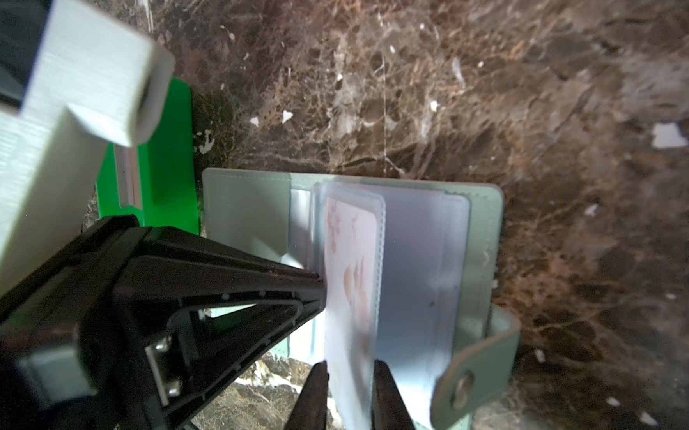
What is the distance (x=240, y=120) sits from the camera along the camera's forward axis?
0.18 meters

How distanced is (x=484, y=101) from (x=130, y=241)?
0.15 meters

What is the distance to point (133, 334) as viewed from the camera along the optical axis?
84 mm

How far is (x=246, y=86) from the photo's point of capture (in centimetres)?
17.0

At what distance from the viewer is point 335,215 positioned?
0.399 feet

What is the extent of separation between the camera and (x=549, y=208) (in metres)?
0.09

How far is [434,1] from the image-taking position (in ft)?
0.34

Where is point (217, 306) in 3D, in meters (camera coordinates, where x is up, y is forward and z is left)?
(-0.033, 0.101, 0.049)

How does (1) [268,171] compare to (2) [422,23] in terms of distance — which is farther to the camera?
(1) [268,171]

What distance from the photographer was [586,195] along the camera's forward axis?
0.272ft

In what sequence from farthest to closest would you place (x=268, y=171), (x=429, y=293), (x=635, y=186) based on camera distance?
1. (x=268, y=171)
2. (x=429, y=293)
3. (x=635, y=186)

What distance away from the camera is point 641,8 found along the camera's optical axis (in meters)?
0.07

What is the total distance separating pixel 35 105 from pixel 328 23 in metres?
0.11

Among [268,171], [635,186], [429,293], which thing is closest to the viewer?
[635,186]

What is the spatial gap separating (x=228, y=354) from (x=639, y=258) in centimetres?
15.4

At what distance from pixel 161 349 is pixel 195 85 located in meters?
0.18

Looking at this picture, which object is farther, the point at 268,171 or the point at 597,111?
the point at 268,171

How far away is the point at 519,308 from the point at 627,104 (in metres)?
0.07

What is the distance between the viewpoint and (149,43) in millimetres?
79

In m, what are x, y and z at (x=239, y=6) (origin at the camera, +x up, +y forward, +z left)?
(0.120, 0.167, 0.065)

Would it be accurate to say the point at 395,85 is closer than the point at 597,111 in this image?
No

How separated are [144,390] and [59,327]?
4.1 cm

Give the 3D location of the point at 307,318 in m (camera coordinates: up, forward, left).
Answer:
(-0.048, 0.129, 0.018)
